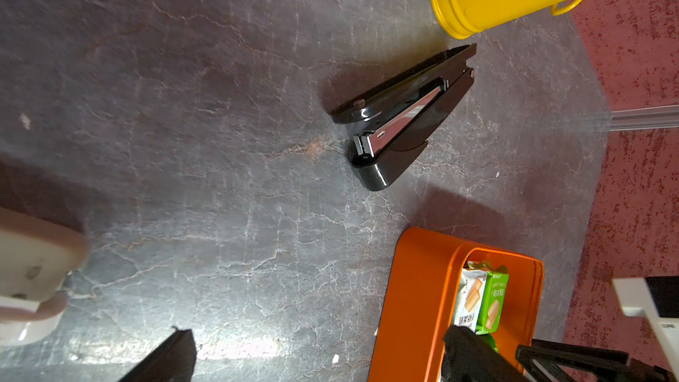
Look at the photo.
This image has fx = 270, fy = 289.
Scanning the image from left to right, would you reach the black stapler at pixel <400, 120> after or before the gripper?
After
A stop to keep the black stapler at pixel <400, 120> from being dragged toward the gripper should go on which side of the black stapler at pixel <400, 120>, left or right, in the camera's view?
Left
